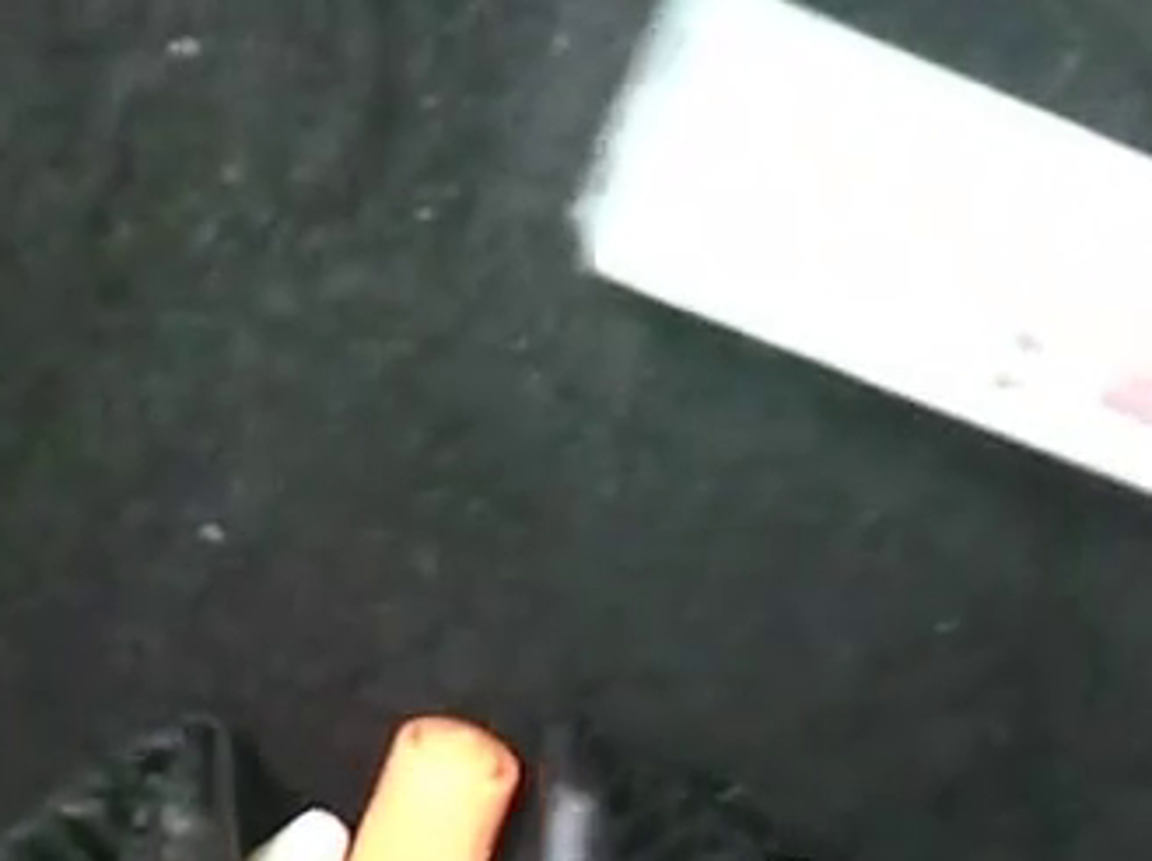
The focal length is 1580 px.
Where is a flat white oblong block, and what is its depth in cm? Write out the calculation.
Pixel: (1038, 295)
Edges: (1019, 442), (1134, 153)
Size in the image = √((1134 − 1019)² + (442 − 153)²) = 311 px
Real size ≈ 1.9 cm
Distance from the camera = focal length × real size / size in the image = 1580 × 1.9 / 311 = 9.7 cm
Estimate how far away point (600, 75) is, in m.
0.108
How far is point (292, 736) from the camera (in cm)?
13.0
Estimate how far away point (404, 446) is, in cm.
12.0
